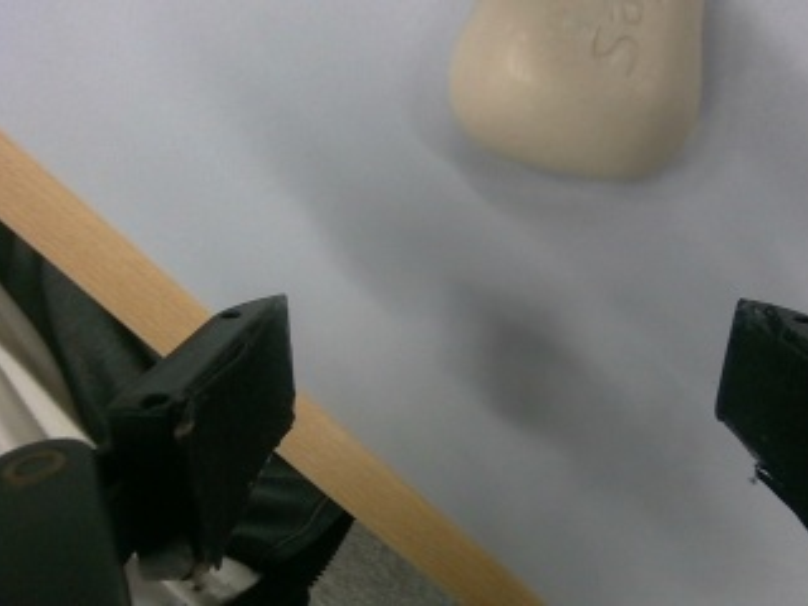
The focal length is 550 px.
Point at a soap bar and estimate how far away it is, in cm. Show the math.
Position in the image: (576, 69)
Opposite edges: (450, 89), (698, 89)
Size in pixels = 698 - 450 = 248 px
True size ≈ 4.9 cm
Distance = focal length · true size / size in pixels = 550 · 4.9 / 248 = 10.9 cm
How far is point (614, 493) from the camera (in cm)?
15.6
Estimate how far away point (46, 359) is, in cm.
20.4
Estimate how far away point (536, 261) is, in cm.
14.2
